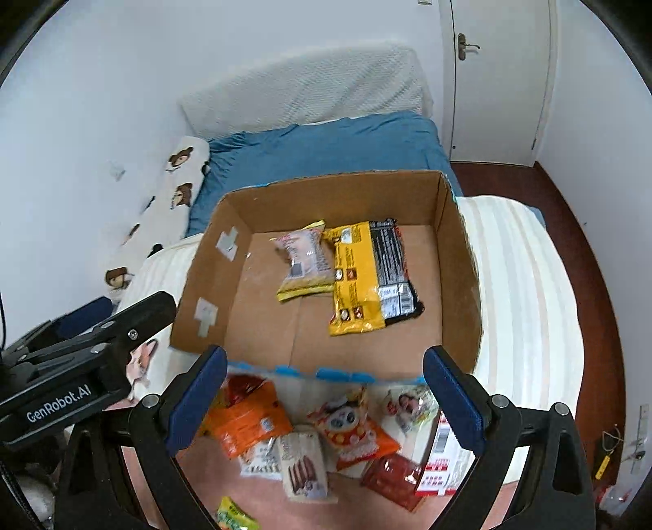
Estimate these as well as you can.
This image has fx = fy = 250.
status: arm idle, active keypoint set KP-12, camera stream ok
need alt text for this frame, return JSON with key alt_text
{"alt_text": "Black gripper arms with blue pads in front of an open cardboard box and assorted colorful packets, in a white-walled bedroom"}
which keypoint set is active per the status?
KP-12
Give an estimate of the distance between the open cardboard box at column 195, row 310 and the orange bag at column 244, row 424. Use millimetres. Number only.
187
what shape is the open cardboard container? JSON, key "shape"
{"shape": "rectangular"}
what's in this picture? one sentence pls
A two-jaw robot gripper hangs over a bed where an open cardboard box holds a couple of snack-like packets, with more colorful packets lying in front of it.
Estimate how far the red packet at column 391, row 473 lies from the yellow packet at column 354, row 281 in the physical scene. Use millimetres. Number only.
268
